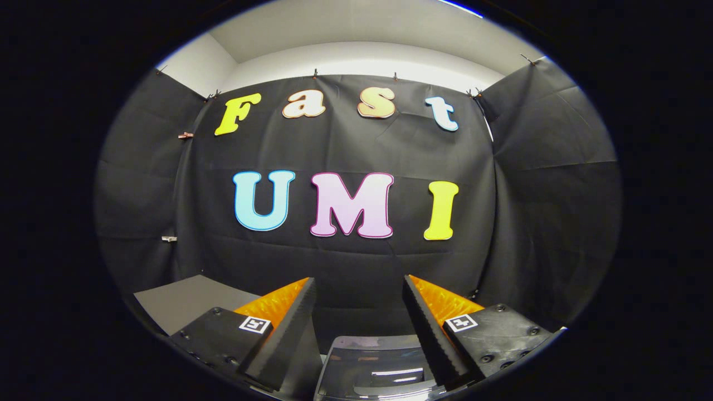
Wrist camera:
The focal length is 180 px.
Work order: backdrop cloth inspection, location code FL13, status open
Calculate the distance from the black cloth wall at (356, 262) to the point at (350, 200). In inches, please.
12 inches
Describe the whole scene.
A fisheye view shows a space lined with black cloth, with large colorful letters in two rows on the back. Two dark gripper jaws with orange parts and small square markers reach in from the bottom. A pale wall and ceiling show above the cloth.
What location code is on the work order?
The location code is FL13.
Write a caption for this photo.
Colorful letters hang on a dark cloth backdrop, seen through a fisheye lens above two gripper jaws.
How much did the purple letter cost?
Can't tell from the photo.
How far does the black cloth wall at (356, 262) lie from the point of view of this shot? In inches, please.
29 inches
